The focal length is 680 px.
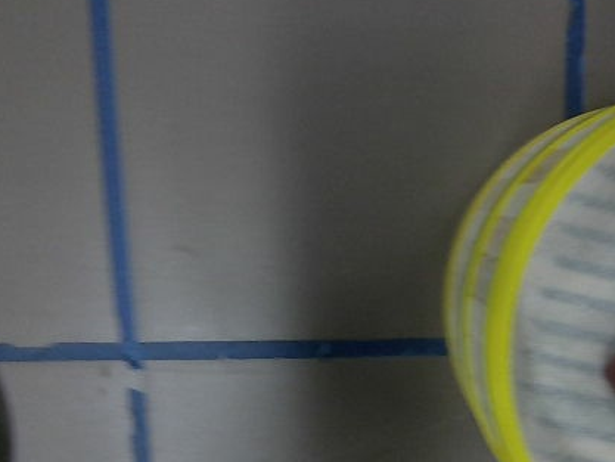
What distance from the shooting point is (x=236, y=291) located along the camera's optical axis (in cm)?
37.9

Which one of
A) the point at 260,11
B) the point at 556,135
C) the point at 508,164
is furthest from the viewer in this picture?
the point at 260,11

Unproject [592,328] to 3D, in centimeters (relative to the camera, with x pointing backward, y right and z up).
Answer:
(-28.0, 12.1, -4.1)

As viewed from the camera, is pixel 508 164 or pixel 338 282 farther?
pixel 338 282

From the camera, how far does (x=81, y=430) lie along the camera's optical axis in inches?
15.37

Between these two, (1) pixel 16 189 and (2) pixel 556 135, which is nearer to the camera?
(2) pixel 556 135

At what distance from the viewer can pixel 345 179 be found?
0.371 m

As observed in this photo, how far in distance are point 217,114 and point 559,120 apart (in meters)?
0.184

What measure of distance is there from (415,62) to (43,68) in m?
0.195

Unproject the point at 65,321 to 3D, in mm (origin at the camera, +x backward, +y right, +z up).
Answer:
(-386, -131, -50)

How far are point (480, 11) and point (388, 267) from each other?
145mm

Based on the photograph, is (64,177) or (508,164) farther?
(64,177)

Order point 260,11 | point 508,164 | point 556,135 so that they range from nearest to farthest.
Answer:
point 556,135 < point 508,164 < point 260,11

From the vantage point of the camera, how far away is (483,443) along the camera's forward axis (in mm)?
377

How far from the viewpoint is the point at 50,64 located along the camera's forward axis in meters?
0.376

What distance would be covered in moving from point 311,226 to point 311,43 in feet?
0.316

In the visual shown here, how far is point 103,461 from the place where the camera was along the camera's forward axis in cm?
39.1

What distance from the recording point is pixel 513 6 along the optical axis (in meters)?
0.359

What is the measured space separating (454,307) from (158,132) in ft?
0.595

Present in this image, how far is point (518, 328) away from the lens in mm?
280

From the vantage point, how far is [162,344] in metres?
0.384

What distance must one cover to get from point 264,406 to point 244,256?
0.280 feet

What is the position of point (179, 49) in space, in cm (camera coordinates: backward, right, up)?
(-37.1, -6.6, 9.5)
